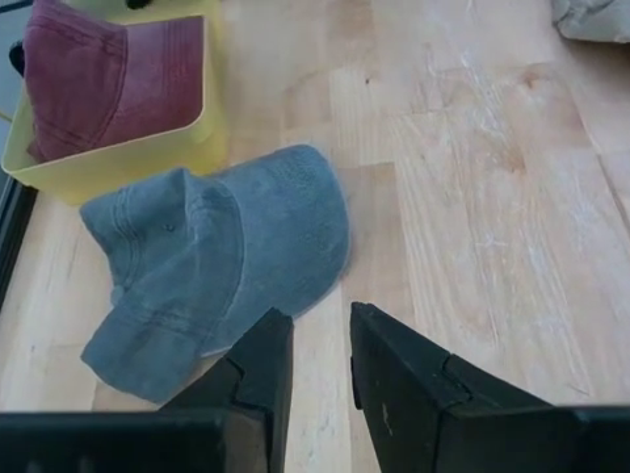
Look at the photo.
Please find the distance between the yellow bin located at <85, 175> and the gripper's fingertips. A rough figure will do. Don't use digits.
Thirty-three centimetres.
Is the grey hat located at <226, 242> sitting left or right of the fingertips?
Left.
Forward gap along the gripper's axis between gripper tips and the grey hat located at <226, 242>? A rough figure will do. Don't use digits.
Seventeen centimetres.
